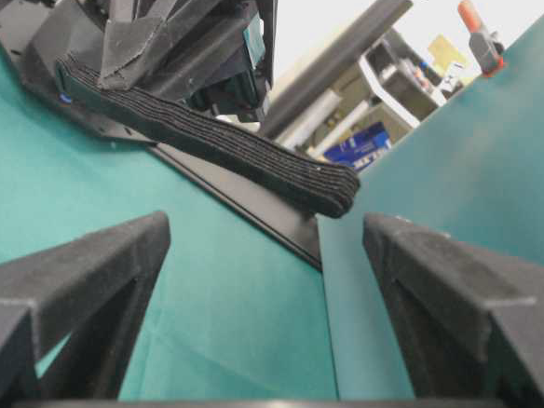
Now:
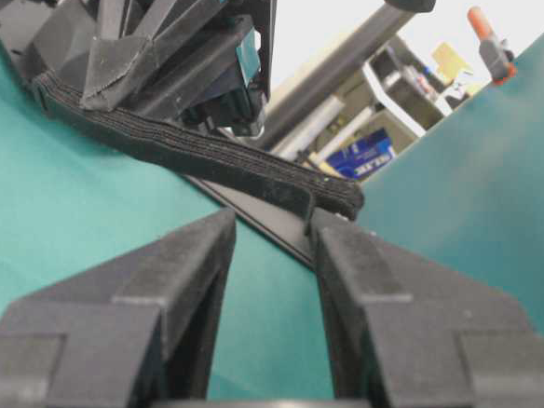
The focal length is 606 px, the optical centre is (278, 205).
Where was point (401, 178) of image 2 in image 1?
[394, 170]
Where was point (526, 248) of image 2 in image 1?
[515, 236]
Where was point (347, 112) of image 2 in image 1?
[345, 105]
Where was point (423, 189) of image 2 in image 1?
[416, 181]
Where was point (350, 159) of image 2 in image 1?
[348, 153]
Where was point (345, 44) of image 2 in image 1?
[341, 38]
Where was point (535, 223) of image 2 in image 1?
[523, 212]
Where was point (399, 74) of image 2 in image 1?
[395, 68]
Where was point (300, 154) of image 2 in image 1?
[297, 148]
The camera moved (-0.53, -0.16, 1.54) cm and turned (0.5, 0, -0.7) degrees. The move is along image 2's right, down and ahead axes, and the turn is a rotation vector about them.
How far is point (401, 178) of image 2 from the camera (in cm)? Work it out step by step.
In image 1: (394, 170)
Lens distortion: small
Without the rotation = (394, 170) rotated by (-0.5, 0, 0.7) degrees = (394, 177)
Parallax in x = 394 - 401 = -7 px, too small to triangulate
Depth ~ 78.8 cm
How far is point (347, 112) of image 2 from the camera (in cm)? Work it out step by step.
In image 1: (345, 105)
Lens distortion: small
Without the rotation = (345, 105) rotated by (-0.5, 0, 0.7) degrees = (346, 111)
Parallax in x = 346 - 347 = -1 px, too small to triangulate
Depth ~ 237.2 cm
